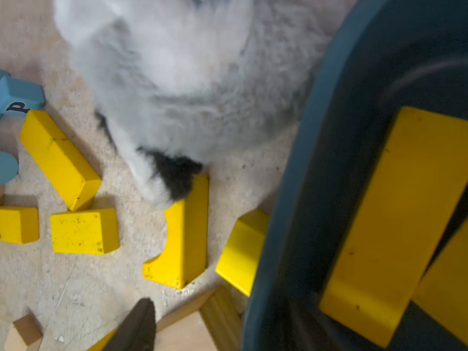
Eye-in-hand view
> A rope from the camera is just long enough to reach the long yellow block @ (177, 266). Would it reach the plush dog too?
yes
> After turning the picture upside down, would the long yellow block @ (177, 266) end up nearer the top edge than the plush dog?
yes
